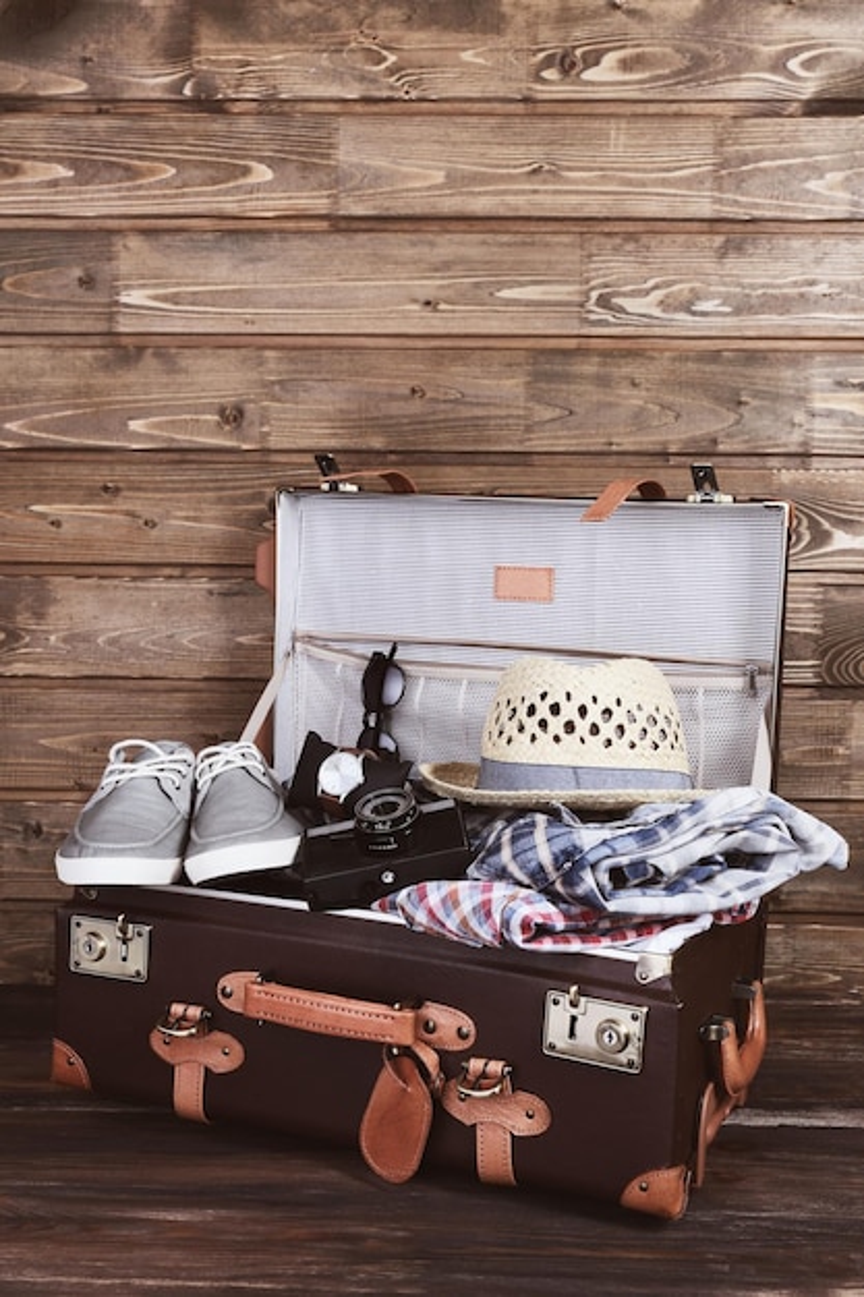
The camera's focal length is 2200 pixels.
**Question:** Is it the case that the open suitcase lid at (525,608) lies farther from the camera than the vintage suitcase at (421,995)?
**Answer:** yes

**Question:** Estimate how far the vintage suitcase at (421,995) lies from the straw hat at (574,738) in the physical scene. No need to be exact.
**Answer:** 1 foot

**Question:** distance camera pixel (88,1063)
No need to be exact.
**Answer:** 6 feet

